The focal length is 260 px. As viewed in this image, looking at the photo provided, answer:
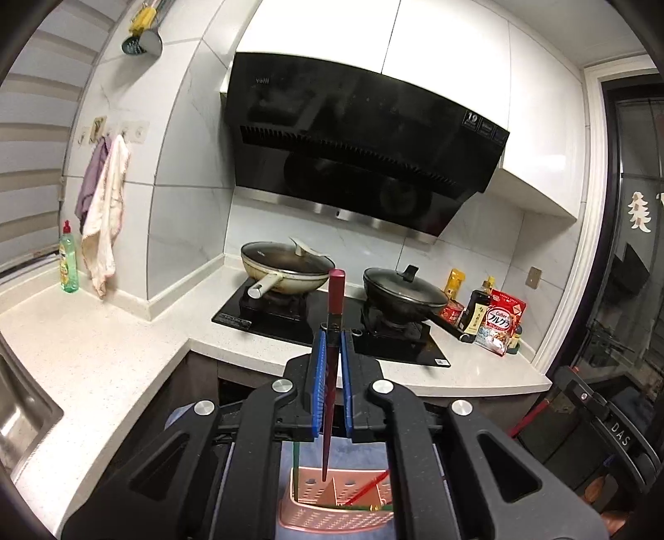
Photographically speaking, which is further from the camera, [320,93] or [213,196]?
[213,196]

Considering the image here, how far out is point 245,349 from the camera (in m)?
0.596

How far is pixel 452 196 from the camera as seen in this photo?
86.8 cm

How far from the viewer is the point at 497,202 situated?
3.489 feet

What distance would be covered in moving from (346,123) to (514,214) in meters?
1.023

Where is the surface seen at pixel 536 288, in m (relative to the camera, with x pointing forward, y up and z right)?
(0.922, -0.088, 0.963)

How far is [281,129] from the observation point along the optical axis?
0.675 meters

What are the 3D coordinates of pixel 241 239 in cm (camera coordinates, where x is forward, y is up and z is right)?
(109.2, 13.5, -41.2)

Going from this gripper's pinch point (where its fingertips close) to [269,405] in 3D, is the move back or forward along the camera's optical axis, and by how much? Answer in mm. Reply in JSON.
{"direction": "back", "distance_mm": 64}

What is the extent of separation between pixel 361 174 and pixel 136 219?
0.743 meters

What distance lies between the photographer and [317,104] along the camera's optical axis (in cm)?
62.3

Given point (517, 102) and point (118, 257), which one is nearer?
point (118, 257)

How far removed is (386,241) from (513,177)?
612 millimetres

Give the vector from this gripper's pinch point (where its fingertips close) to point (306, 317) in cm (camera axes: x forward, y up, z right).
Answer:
(70.3, -12.6, -8.6)

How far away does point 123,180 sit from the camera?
1.487 ft

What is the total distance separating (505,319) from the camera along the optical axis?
0.881 metres

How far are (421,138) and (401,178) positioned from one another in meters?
0.218

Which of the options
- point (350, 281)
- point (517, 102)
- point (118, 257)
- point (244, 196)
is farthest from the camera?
point (350, 281)

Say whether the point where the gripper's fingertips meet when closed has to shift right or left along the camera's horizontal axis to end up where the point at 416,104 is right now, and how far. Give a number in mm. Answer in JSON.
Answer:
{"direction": "right", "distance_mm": 238}

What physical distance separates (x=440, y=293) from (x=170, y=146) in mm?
951

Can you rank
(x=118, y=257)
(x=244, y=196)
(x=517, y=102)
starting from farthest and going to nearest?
(x=244, y=196)
(x=517, y=102)
(x=118, y=257)

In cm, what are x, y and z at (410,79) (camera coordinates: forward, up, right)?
(57.0, 55.4, 22.6)

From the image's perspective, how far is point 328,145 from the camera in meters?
0.771

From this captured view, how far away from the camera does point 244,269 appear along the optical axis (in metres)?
1.114

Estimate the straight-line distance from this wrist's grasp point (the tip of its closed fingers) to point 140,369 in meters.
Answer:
0.510

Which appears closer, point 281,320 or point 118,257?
point 118,257

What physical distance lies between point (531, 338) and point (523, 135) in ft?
2.822
